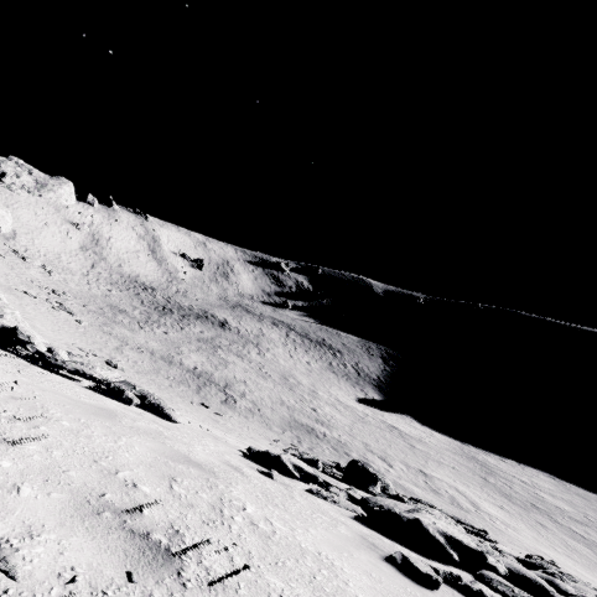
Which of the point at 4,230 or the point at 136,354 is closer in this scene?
the point at 136,354

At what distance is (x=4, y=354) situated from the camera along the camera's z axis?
6.88 metres

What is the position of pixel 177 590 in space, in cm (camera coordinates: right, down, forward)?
(-73, 176, 240)

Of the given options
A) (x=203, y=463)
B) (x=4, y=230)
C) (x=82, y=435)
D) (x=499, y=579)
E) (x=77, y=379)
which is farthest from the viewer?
(x=4, y=230)

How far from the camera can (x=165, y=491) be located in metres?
3.58

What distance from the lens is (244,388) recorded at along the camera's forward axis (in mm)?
37567

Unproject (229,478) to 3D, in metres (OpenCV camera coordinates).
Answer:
(-0.87, 2.26, 4.97)

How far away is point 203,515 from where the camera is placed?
344cm

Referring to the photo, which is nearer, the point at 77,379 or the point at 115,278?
the point at 77,379

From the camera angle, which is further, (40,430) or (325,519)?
(325,519)

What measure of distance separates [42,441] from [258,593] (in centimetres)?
227

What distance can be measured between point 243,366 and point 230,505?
43.8m

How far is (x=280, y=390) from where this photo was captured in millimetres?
41551

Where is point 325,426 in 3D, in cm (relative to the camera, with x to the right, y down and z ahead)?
(225, 1106, 3424)

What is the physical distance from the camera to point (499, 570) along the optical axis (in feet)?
21.2

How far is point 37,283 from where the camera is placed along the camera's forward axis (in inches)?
1822

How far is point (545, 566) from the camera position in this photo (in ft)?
31.0

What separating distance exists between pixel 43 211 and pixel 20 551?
89448 millimetres

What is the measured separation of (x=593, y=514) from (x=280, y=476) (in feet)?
140

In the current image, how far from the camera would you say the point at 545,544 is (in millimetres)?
24934

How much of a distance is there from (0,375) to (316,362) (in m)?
63.6

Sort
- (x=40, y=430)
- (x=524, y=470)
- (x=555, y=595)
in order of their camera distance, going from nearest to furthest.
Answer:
(x=40, y=430) → (x=555, y=595) → (x=524, y=470)

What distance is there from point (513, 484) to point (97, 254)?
75808 millimetres
